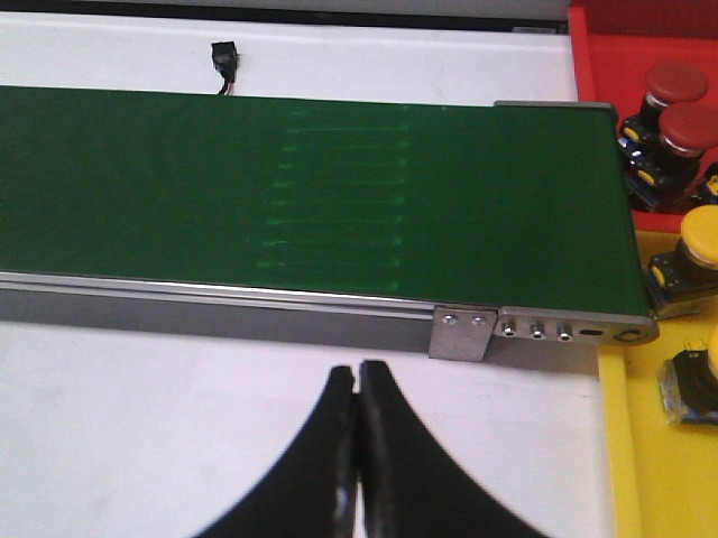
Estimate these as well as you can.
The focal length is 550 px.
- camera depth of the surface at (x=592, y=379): 0.337 m
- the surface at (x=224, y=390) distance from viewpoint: 0.347 m
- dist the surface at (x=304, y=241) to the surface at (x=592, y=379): 0.193 m
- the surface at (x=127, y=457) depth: 0.328 m
